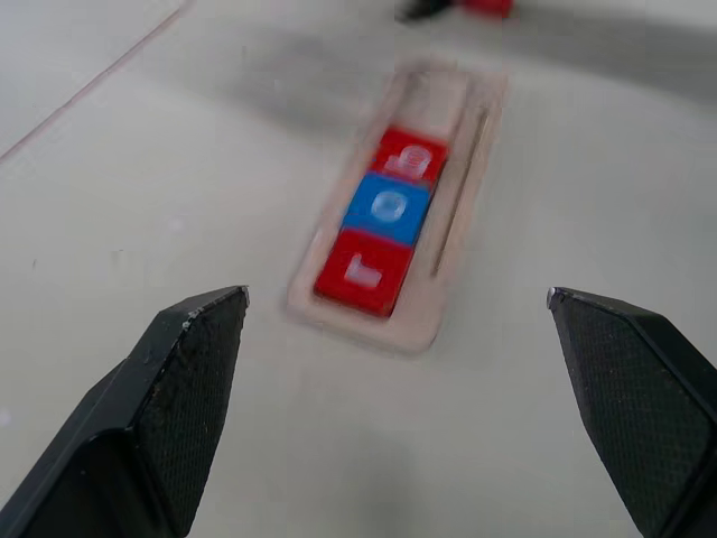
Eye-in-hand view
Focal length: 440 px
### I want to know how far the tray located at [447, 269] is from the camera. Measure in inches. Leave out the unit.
7

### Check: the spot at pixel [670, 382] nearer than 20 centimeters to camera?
Yes

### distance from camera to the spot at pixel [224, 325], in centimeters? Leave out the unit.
9

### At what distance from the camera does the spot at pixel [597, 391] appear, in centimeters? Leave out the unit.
8

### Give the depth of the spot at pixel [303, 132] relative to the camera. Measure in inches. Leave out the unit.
9

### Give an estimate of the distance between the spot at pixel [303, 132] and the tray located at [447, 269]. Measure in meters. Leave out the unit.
0.10

